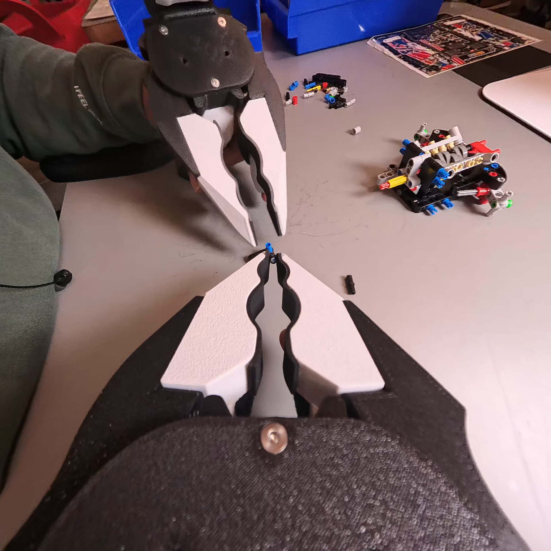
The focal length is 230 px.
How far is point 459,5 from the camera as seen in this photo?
45.8 centimetres

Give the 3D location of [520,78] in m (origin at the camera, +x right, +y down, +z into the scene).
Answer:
(0.319, -0.257, 0.301)

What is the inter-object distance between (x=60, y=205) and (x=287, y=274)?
0.326 metres

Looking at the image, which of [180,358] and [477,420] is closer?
[180,358]

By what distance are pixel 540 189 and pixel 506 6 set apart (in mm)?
3153

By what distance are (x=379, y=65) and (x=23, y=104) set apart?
1.561ft

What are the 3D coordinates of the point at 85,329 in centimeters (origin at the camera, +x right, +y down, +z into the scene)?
(-15.8, 4.4, 19.2)

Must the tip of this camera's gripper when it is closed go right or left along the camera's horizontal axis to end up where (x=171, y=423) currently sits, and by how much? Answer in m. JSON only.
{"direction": "left", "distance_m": 0.023}

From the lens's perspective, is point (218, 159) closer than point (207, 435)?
No

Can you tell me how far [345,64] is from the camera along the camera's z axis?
0.382 meters

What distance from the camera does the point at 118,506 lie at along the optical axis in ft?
0.133

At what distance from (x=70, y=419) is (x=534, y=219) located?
397 millimetres

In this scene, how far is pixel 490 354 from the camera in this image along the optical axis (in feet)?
0.503

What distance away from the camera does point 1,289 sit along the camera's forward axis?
171mm

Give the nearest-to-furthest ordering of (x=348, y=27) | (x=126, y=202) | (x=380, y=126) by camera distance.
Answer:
(x=126, y=202) → (x=380, y=126) → (x=348, y=27)

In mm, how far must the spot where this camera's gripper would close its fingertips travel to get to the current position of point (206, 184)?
72

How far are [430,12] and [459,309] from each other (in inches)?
22.31

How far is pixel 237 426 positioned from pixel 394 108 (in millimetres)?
396

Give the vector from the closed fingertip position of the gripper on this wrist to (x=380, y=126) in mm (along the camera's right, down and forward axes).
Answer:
(131, -172, 137)

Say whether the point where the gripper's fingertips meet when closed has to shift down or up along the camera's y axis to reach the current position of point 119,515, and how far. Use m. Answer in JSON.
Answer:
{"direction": "down", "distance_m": 0.055}

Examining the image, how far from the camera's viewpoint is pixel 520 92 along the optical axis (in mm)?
287

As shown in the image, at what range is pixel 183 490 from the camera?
0.042m

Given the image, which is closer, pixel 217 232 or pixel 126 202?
pixel 217 232

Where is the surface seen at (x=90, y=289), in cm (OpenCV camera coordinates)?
(-16.9, 1.3, 21.1)

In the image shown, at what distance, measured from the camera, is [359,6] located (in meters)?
0.377

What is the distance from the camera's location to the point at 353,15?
0.385 m

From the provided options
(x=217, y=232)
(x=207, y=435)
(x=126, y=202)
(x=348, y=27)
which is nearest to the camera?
(x=207, y=435)
